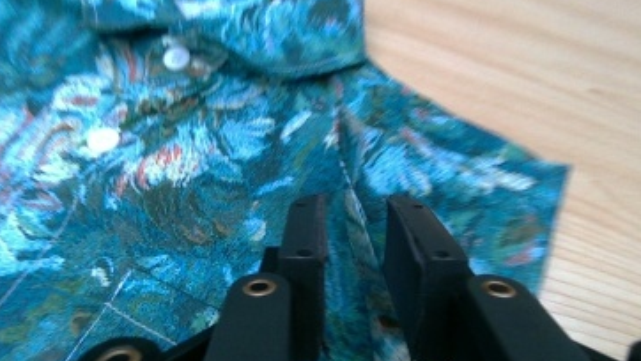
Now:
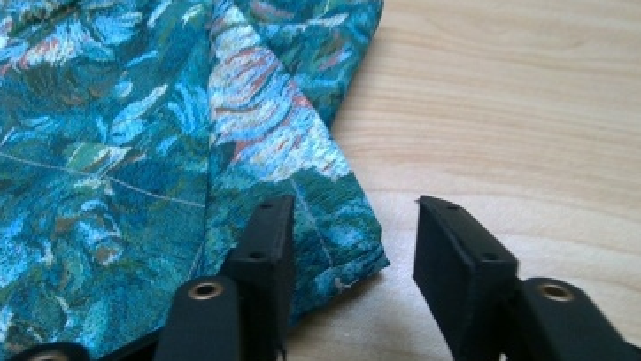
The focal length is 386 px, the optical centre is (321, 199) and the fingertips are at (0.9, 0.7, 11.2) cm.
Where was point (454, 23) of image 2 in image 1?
[627, 193]
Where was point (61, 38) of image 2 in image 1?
[184, 146]
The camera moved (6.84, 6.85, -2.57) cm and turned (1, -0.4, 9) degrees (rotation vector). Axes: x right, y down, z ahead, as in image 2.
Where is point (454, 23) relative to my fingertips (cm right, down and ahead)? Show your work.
Same point in image 1: (627, 193)
Lens distortion: small
With the camera's turn undone = (627, 193) rotated by (-1, 0.4, -9) degrees = (627, 151)
Disparity in x = 627 - 454 = 173 px
Pixels from centre = 627 - 321 = 306 px
Depth = (focal length * move right - pixels from centre * move ahead) / disparity = (386 * 6.84 - 306 * (-2.57)) / 173 = (2640.24 - (-786.42)) / 173 = 3426.66 / 173 = 19.8 cm
Right of the camera = (x - centre x) * depth / focal length = (454 - 321) * 19.8 / 386 = 6.8 cm
Down from the camera = (y - centre y) * depth / focal length = (23 - 199) * 19.8 / 386 = -9.0 cm
From the fingertips = (right, down, depth) - fingertips = (6.8, -9.0, 19.8) - (0.9, 0.7, 11.2) = (5.9, -9.7, 8.6) cm
Is that point where the fingertips would close? no
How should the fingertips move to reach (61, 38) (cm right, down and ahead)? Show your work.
Same point in image 1: (184, 146)
Lens distortion: small
With the camera's turn undone = (184, 146) rotated by (-1, 0.4, -9) degrees = (181, 175)
Disparity in y = 175 - 38 = 137 px
Pixels from centre = 175 - 199 = -24 px
Depth = (focal length * move down - pixels from centre * move ahead) / disparity = (386 * 6.85 - (-24) * (-2.57)) / 137 = (2644.1 - 61.68) / 137 = 2582.42 / 137 = 18.8 cm
Right of the camera ≈ -12.8 cm
Down from the camera ≈ -8.0 cm
From the fingertips = (right, down, depth) - fingertips = (-12.8, -8.0, 18.8) - (0.9, 0.7, 11.2) = (-13.7, -8.7, 7.6) cm
Is that point where the fingertips would close? no
